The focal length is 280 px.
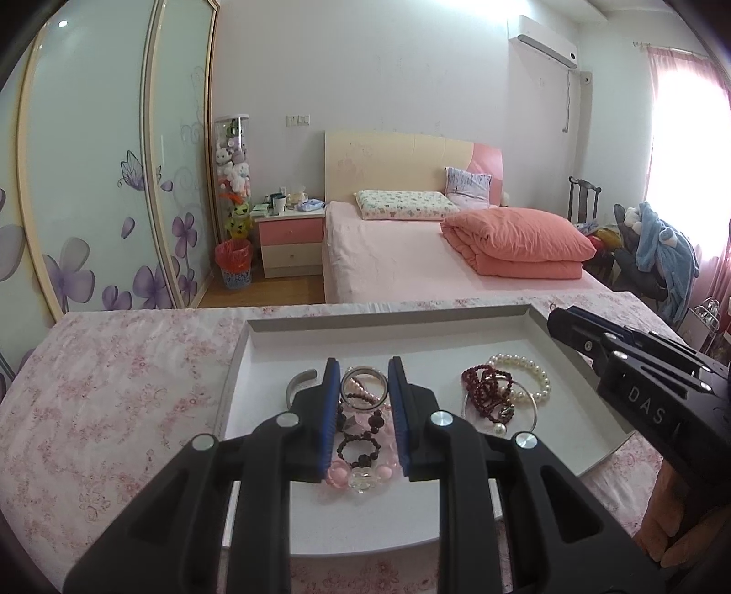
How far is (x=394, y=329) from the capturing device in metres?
0.284

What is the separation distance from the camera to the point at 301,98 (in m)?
1.619

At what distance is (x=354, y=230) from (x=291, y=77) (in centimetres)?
130.6

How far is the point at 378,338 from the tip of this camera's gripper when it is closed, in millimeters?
152

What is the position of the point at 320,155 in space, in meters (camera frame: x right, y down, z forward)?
(-0.329, -1.058, 1.875)

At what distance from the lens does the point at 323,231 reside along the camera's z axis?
183.8 centimetres

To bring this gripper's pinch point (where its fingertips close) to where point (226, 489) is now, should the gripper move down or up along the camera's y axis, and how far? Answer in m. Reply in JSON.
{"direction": "down", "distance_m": 0.019}

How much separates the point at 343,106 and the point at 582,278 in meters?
1.928

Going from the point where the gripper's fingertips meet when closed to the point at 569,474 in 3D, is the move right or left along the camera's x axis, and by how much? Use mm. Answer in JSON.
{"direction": "right", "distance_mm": 54}

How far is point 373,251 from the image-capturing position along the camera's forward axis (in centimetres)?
128.4

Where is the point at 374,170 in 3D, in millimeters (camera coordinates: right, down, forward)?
(77, -946, 1924)

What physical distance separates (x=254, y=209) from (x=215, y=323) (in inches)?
65.69

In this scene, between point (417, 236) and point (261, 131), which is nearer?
point (417, 236)

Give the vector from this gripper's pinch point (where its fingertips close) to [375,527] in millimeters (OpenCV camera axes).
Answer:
(7, 108, 1)

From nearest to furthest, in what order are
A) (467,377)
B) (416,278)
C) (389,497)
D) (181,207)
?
1. (389,497)
2. (467,377)
3. (416,278)
4. (181,207)

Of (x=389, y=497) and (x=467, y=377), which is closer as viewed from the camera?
(x=389, y=497)

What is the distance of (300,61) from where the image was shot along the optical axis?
4.777ft

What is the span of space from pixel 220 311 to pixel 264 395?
0.162 metres

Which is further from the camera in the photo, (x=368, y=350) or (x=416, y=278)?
(x=416, y=278)

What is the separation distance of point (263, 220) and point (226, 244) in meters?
0.343

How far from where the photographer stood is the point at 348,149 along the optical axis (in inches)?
71.84

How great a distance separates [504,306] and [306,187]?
6.492ft

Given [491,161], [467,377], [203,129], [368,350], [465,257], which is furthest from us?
[491,161]

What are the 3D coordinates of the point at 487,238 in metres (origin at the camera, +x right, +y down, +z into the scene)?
(0.504, -0.245, 1.058)

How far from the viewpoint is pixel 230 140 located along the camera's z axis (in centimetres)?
151.9

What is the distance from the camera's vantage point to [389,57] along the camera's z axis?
1.527 meters

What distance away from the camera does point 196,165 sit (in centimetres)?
149.9
